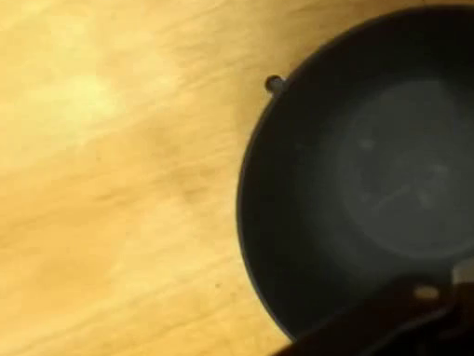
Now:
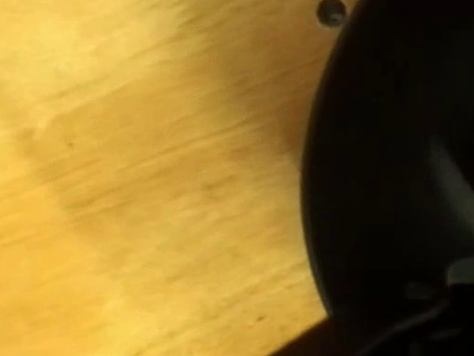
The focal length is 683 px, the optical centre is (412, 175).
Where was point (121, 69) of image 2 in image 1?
[135, 112]
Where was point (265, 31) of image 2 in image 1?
[231, 93]
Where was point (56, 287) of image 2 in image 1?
[81, 252]
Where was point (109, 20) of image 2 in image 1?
[130, 80]
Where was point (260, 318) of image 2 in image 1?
[218, 284]
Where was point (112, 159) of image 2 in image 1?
[125, 170]
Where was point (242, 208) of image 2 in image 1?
[210, 208]
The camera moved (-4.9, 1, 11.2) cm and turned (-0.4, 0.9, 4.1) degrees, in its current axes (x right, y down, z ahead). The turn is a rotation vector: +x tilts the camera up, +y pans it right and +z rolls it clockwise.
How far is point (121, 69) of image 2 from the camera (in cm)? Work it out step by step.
In image 1: (135, 112)
Lens distortion: small
Without the rotation = (135, 112) rotated by (0.4, -0.9, -4.1) degrees = (118, 127)
Shift in y = 127 - 69 = 58 px
Pixels from centre = 127 - 175 = -48 px
Depth = (focal length · move down - pixels from centre · move ahead) / shift = (683 · 1 - (-48) · 11.2) / 58 = (683 - (-537.6)) / 58 = 1220.6 / 58 = 21.0 cm
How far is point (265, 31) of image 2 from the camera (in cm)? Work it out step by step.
In image 1: (231, 93)
Lens distortion: small
Without the rotation = (231, 93) rotated by (0.4, -0.9, -4.1) degrees = (214, 101)
Shift in y = 101 - 31 = 70 px
Pixels from centre = 101 - 175 = -74 px
Depth = (focal length · move down - pixels from centre · move ahead) / shift = (683 · 1 - (-74) · 11.2) / 70 = (683 - (-828.8)) / 70 = 1511.8 / 70 = 21.6 cm
